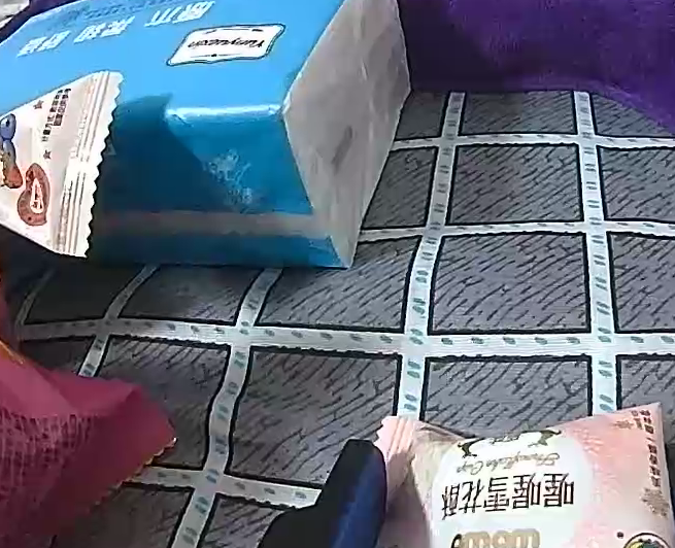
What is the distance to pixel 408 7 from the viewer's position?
0.634ft

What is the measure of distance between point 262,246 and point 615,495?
107 mm

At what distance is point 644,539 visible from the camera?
0.08 metres

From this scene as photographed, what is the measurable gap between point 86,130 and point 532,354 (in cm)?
11.0

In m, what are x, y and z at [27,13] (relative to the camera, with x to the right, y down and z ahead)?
(-0.186, -0.143, 0.310)

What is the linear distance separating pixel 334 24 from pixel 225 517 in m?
0.11

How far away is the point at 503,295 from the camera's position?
0.15 m

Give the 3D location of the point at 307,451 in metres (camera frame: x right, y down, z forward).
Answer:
(-0.007, 0.037, 0.133)

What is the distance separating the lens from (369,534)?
9.9 centimetres

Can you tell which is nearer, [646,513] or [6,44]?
[646,513]

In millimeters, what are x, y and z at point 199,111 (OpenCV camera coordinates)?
(-31, -35, 134)

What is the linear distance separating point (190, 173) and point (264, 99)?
1.16 inches

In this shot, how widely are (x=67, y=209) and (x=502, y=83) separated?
0.14m

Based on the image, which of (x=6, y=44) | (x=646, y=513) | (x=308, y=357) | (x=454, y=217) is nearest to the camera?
(x=646, y=513)

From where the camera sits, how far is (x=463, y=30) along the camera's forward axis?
0.634ft

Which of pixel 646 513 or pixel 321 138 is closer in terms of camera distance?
pixel 646 513

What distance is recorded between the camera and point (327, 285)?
0.16m

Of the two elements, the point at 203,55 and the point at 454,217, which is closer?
the point at 203,55

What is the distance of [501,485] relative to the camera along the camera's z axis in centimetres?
9.2

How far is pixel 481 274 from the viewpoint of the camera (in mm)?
153

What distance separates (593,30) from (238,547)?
17.2cm

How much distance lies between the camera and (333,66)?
0.483 feet

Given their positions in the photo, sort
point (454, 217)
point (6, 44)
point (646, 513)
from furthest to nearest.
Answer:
point (6, 44)
point (454, 217)
point (646, 513)
